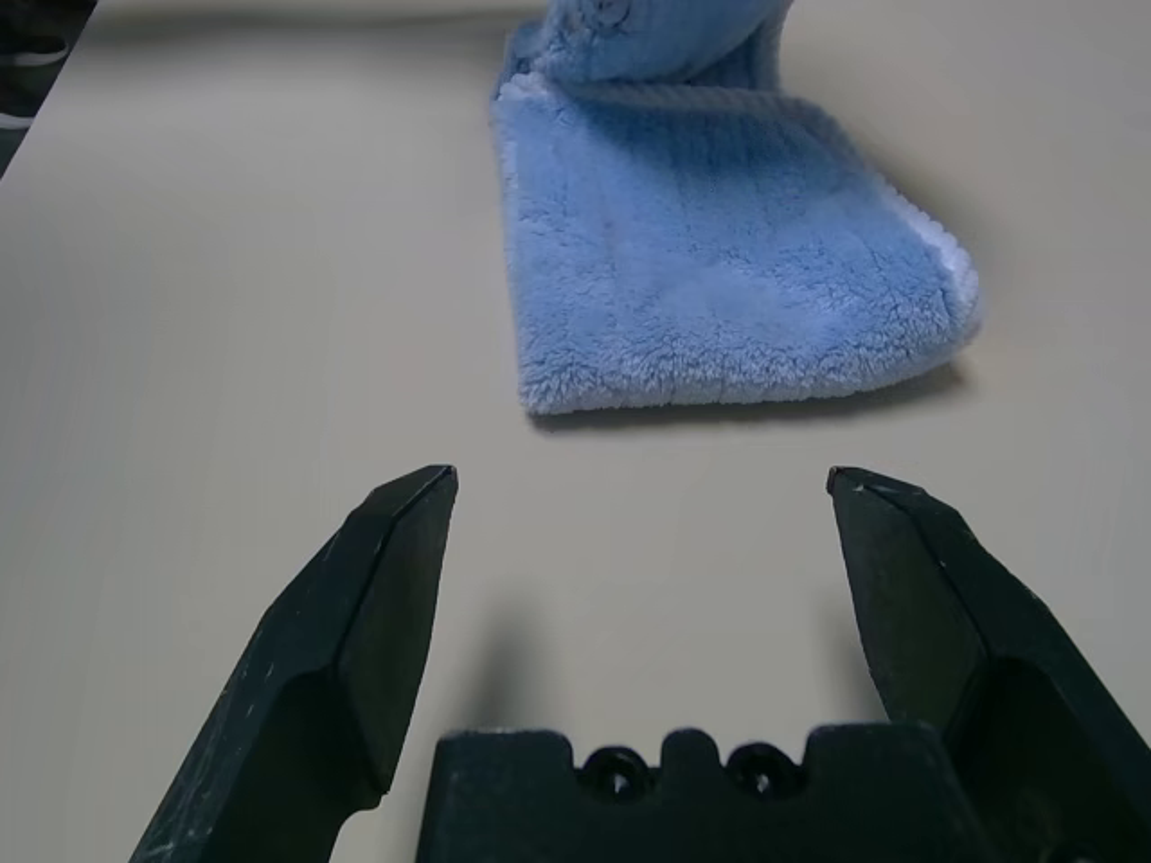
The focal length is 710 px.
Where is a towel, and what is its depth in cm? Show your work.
Pixel: (709, 250)
Opposite edges: (505, 210), (891, 187)
Span in pixels = √((891 - 505)² + (210 - 187)²) = 387 px
Actual span ≈ 12.3 cm
Depth = focal length × actual span / span in pixels = 710 × 12.3 / 387 = 22.6 cm
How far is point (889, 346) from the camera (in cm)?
19.0
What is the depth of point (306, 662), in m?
0.074
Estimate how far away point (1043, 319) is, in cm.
21.8
